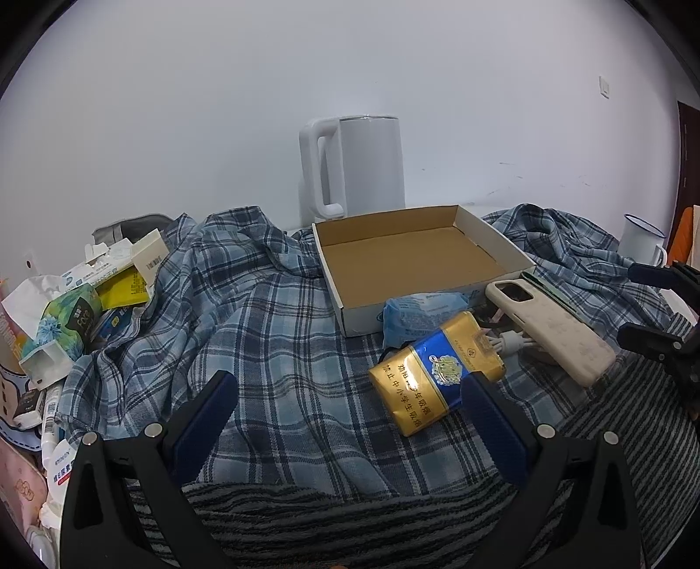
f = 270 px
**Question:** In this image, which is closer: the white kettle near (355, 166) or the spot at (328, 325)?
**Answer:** The spot at (328, 325).

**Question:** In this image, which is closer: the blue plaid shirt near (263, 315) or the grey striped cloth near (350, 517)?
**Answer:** The grey striped cloth.

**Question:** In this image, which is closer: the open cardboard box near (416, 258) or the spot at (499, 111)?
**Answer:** The open cardboard box near (416, 258).

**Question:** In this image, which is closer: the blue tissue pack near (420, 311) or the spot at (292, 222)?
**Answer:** The blue tissue pack near (420, 311).

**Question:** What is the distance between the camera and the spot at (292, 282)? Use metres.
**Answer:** 0.326 m.

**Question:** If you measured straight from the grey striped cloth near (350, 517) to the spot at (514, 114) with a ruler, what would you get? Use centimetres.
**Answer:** 83.6 cm.

